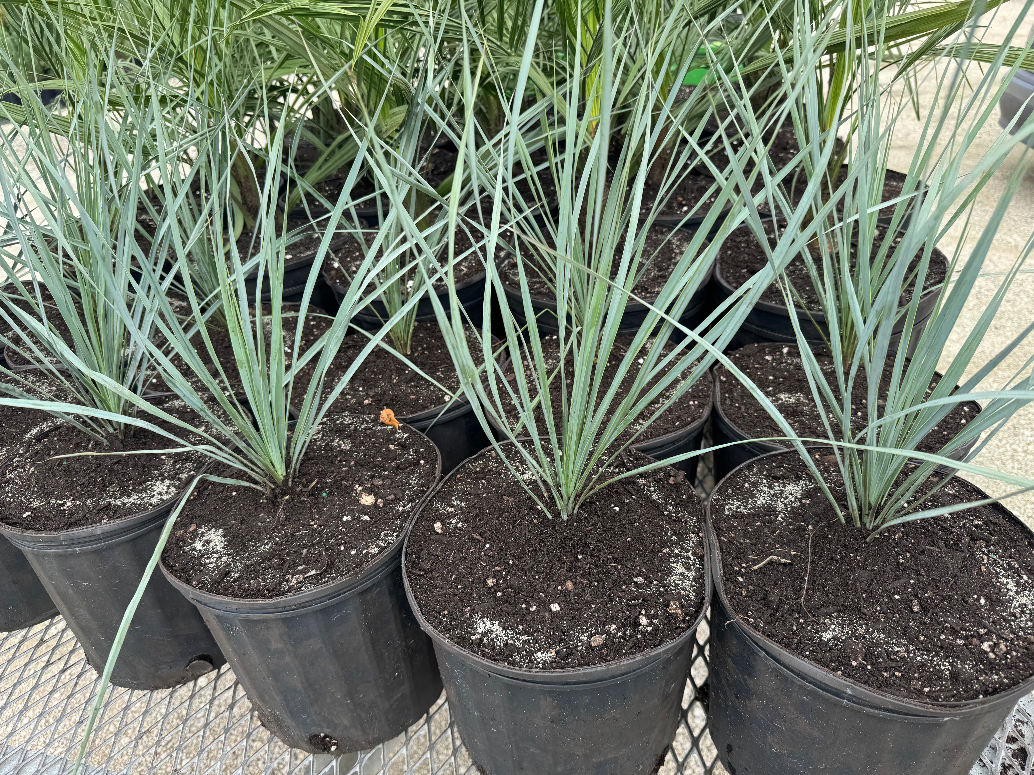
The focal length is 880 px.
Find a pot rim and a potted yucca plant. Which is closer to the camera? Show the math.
Pot rim: at (554, 674), depth ≈ 69.9 cm
Potted yucca plant: at (296, 501), depth ≈ 86.5 cm
Compare the depths: 69.9 < 86.5
Closer: pot rim
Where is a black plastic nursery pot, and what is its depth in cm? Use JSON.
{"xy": [330, 656], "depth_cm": 82.3}
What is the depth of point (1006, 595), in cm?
73.1
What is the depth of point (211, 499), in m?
0.88
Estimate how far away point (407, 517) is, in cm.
84.3
